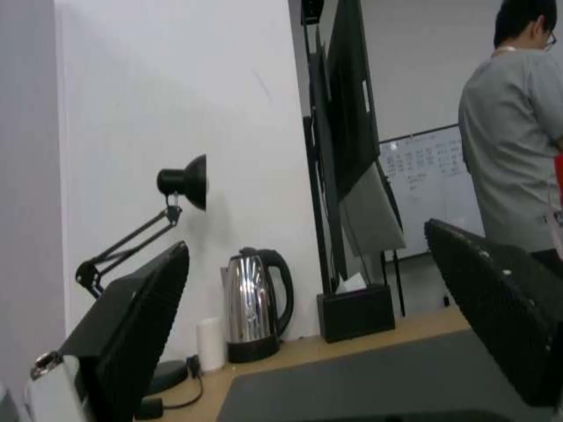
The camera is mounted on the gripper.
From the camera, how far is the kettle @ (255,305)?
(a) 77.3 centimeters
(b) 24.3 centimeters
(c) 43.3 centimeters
(a) 77.3 centimeters
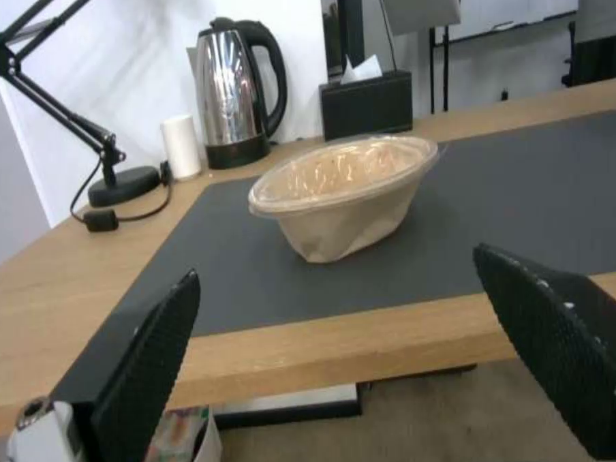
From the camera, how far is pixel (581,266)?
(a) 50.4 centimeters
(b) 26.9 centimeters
(b) 26.9 centimeters
